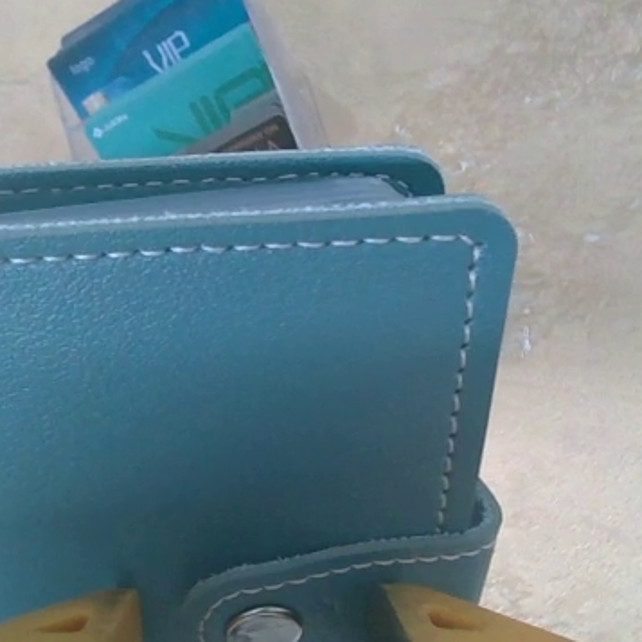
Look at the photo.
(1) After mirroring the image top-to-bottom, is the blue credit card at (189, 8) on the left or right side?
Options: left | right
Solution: left
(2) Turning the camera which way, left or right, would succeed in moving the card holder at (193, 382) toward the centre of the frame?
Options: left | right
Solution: left
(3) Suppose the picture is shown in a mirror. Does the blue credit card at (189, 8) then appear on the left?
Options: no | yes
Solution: no
